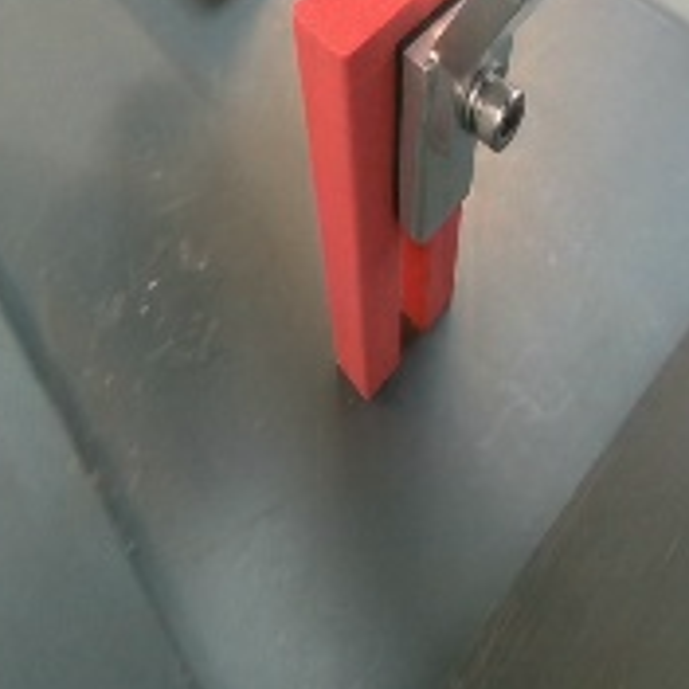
Which is the far one, the spot at pixel (393, 409) or the spot at pixel (651, 91)? -> the spot at pixel (651, 91)
How far is the spot at pixel (166, 483) from where the picture was taken? -> 184 mm
Could you estimate how far the spot at pixel (236, 667) is from the camera? -> 165 mm
how far apart the spot at pixel (166, 483) and the spot at pixel (495, 671) -> 100 mm
